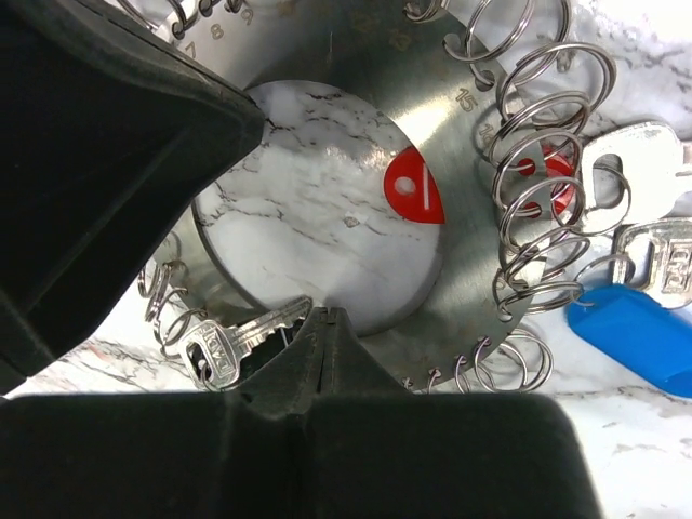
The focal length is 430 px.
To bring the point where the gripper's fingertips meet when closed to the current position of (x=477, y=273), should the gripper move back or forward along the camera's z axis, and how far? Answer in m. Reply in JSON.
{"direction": "back", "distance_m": 0.027}

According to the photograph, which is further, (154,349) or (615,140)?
(154,349)

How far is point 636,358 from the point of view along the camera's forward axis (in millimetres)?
120

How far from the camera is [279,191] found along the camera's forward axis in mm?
135

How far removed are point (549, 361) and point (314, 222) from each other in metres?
0.09

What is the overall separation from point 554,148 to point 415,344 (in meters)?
0.07

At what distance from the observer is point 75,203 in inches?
2.83

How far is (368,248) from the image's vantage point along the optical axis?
0.444ft

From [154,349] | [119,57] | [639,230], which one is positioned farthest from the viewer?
[154,349]

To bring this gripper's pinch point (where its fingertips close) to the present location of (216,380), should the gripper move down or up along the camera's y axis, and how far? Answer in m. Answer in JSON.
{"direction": "down", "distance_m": 0.022}

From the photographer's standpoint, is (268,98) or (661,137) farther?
(268,98)

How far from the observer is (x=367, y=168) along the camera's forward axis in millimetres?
123

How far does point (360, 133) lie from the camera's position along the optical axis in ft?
0.39

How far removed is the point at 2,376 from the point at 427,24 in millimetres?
111

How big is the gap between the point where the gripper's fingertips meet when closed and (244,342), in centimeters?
3.2

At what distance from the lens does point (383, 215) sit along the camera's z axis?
12.8 centimetres

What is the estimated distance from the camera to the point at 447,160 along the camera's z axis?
11.2cm

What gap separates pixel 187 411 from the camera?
33 millimetres

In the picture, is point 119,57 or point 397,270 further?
point 397,270

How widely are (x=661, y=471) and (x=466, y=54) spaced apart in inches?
5.85

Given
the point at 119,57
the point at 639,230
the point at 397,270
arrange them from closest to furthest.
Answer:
1. the point at 119,57
2. the point at 639,230
3. the point at 397,270

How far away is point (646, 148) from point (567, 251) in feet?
0.10

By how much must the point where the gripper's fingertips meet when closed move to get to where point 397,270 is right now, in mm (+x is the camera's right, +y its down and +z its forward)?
(22, -17, -13)

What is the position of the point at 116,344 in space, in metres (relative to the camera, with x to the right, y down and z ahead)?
(-0.113, 0.040, 0.205)

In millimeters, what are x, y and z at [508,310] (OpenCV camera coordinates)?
(47, 14, 125)

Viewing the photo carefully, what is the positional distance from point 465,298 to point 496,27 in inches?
2.84

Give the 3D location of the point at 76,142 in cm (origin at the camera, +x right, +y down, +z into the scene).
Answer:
(-4.3, -1.9, 6.7)
